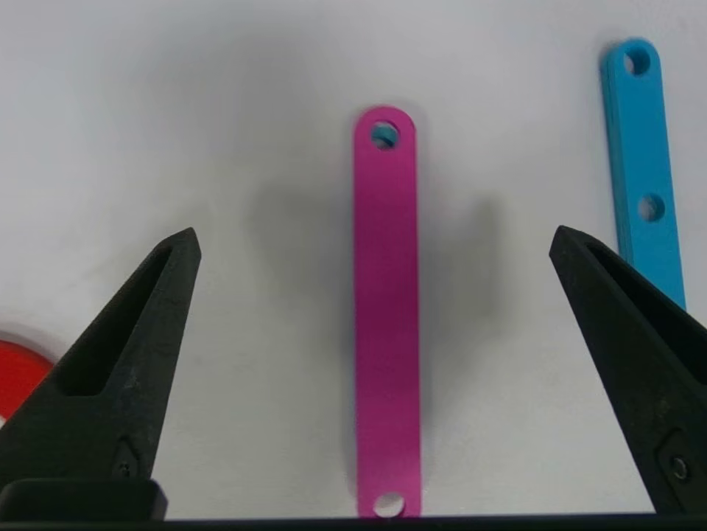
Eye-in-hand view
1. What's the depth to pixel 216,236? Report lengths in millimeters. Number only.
153
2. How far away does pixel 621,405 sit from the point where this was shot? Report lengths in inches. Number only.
3.8
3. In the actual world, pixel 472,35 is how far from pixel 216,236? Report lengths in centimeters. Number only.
11.3
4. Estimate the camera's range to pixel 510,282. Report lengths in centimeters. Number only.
16.5
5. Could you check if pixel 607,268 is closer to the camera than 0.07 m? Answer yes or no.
no
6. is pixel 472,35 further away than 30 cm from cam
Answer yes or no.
no
